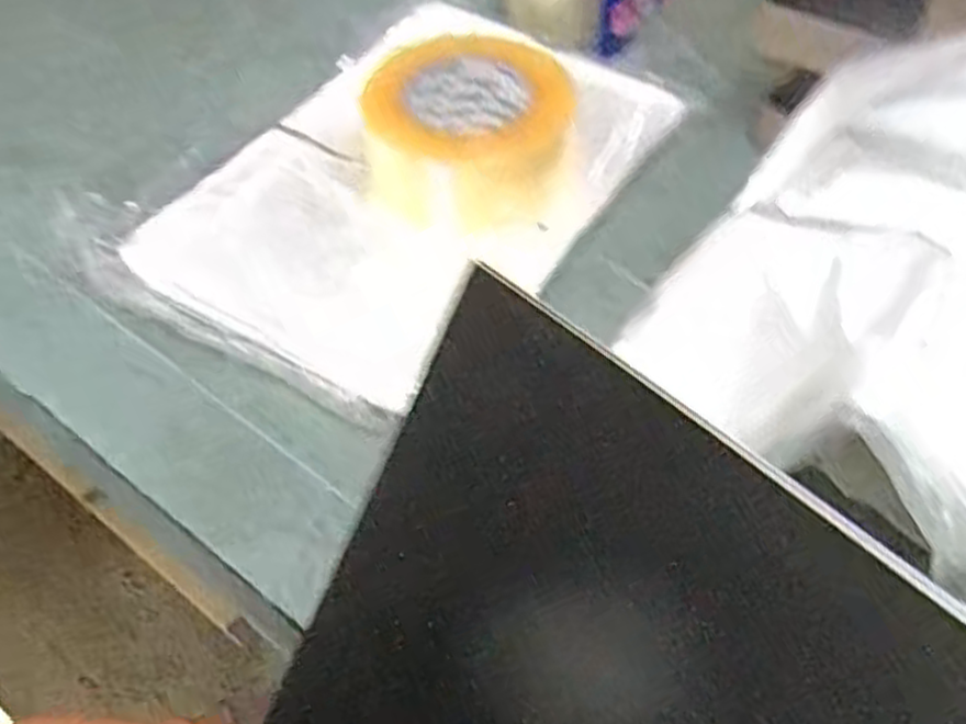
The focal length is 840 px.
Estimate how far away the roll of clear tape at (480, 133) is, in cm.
52.7
